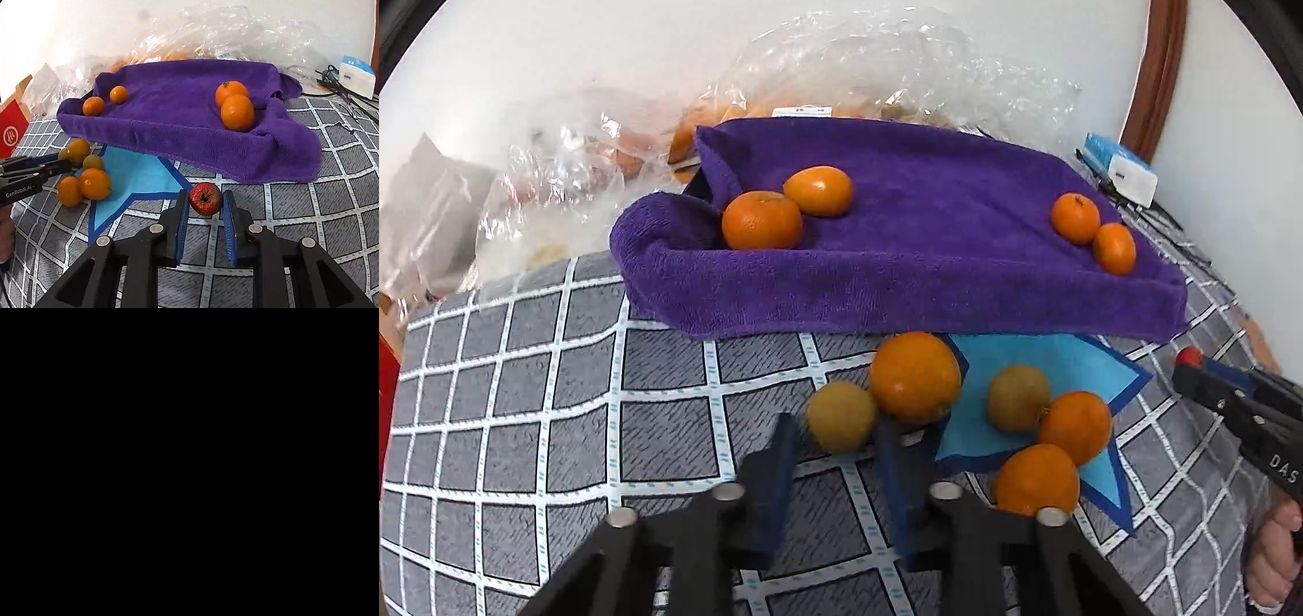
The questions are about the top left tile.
Prompt: Say the depth of the checked grey cloth @ [330, 213].
Response: 10.3 cm

Prompt: From the camera's point of view, is the purple towel @ [174, 116] or the spot at pixel [193, 239] farther away?
Response: The purple towel @ [174, 116]

Prompt: What's the distance from my viewpoint to the spot at pixel [90, 89]?
Response: 30.8 cm

